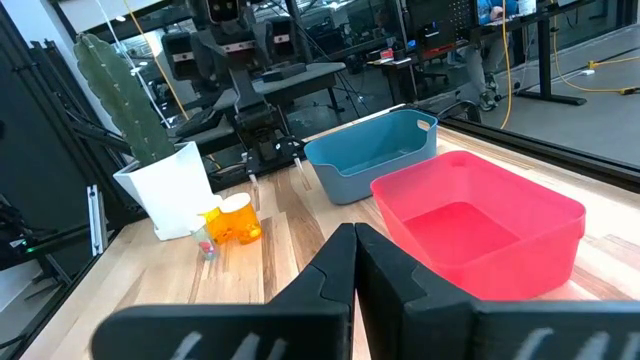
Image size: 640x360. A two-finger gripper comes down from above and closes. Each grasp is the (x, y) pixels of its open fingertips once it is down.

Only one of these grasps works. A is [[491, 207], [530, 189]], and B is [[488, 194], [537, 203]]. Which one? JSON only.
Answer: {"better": "A", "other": "finger_hits_object"}

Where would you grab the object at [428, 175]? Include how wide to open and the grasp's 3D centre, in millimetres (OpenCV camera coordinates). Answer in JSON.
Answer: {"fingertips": [[383, 246], [415, 231]], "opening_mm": 38, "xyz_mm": [76, 61, 339]}

